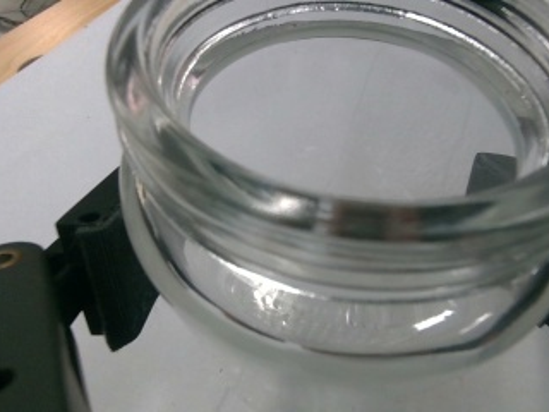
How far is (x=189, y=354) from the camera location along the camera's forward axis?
20.0 centimetres

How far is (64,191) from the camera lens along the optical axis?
0.269 m

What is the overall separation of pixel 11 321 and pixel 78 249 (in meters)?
0.020

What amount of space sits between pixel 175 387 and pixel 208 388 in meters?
0.016

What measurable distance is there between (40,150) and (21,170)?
0.069 feet

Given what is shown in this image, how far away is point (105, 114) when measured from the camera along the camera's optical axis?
1.028 ft

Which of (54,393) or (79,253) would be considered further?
(79,253)

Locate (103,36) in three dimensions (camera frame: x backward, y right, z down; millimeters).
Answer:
(-382, -168, -168)

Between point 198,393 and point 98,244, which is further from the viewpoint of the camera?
point 198,393

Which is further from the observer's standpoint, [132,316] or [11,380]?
[132,316]

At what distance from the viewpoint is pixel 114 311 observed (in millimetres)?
80

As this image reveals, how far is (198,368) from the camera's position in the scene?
0.195 metres

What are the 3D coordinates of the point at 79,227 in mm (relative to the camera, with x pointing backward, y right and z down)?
(-76, -38, 4)

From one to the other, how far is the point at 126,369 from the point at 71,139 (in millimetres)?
188

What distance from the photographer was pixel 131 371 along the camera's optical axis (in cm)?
19.6

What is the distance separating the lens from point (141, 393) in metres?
0.190

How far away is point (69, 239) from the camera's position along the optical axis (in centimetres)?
7.8
